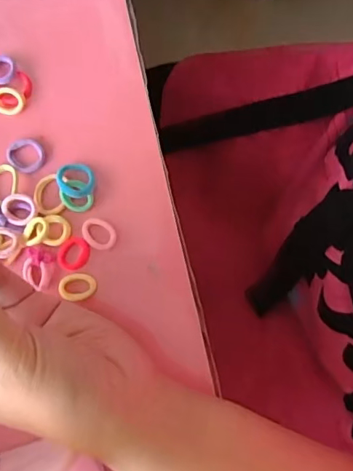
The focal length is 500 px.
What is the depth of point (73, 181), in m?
0.298
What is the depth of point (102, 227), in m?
0.298
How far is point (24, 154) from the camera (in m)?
0.307
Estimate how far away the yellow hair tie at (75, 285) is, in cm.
29.9
